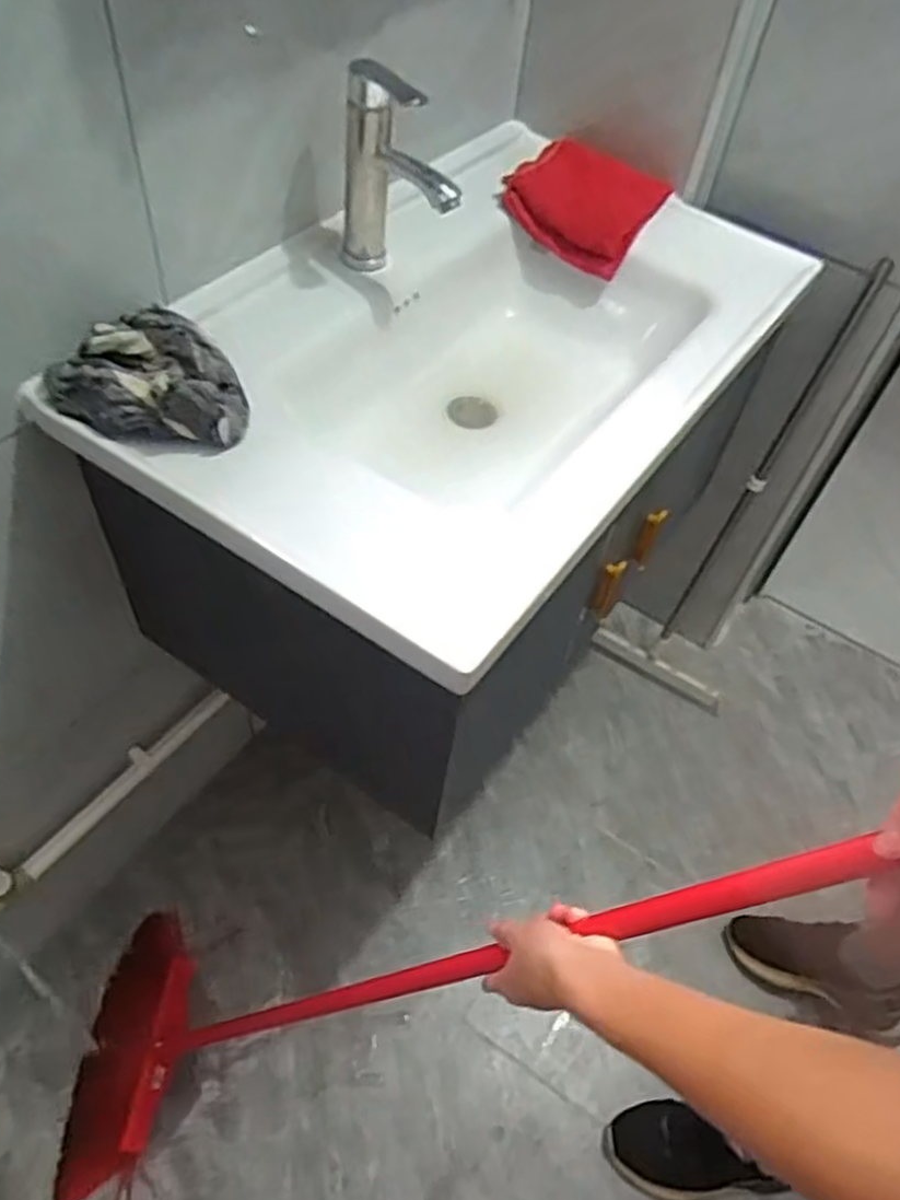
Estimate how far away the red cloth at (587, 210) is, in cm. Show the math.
Opposite edges: (506, 176), (626, 256)
Real size ~ 18.2 cm
Size in the image = sqrt((626 - 506)**2 + (256 - 176)**2) = 144 px
Focal length ~ 820 px
Depth = focal length * real size / size in the image = 820 * 18.2 / 144 = 103.6 cm
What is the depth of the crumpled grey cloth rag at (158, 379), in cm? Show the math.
Opposite edges: (41, 378), (248, 402)
Real size ~ 18.0 cm
Size in the image = sqrt((248 - 41)**2 + (402 - 378)**2) = 208 px
Depth = focal length * real size / size in the image = 820 * 18.0 / 208 = 71.0 cm
